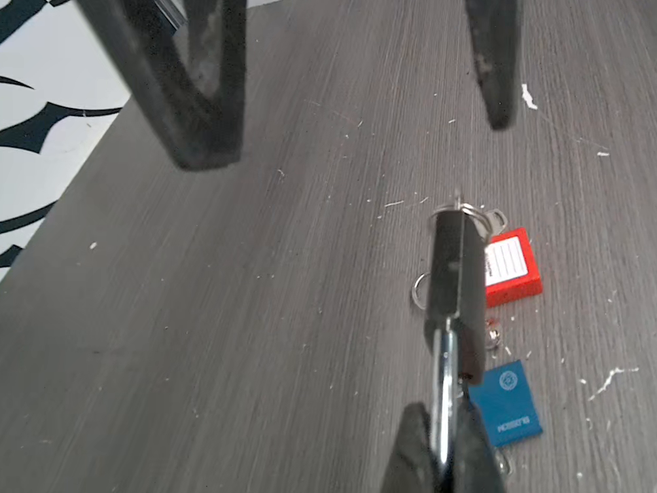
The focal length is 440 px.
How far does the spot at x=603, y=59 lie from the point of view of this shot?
33.2 cm

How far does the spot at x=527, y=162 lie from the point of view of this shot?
32.1 cm

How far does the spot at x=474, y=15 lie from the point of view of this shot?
5.8 cm

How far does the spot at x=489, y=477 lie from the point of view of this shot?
7.3 cm

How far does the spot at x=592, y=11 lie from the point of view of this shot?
36.3 cm

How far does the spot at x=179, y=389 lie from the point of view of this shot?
38.0 cm

